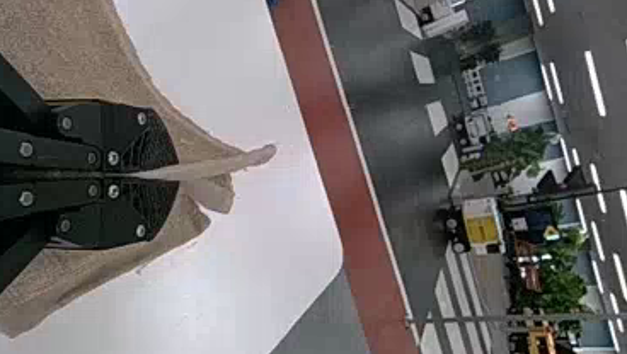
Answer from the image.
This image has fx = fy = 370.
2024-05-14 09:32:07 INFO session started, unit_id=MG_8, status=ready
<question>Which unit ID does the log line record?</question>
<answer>The log line records the unit ID MG_8.</answer>
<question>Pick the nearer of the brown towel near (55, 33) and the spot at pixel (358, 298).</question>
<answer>brown towel near (55, 33)</answer>
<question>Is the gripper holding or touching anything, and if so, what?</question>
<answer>A piece of tan cloth</answer>
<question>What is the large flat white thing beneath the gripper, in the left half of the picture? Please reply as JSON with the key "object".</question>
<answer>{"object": "white tabletop"}</answer>
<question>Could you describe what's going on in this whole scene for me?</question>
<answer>A dark gripper is pinching a piece of tan cloth over a smooth white tabletop. Beyond the table is a grey floor with a red stripe, and farther off there are green plants, equipment and rows of bright lights. The view appears turned on its side.</answer>
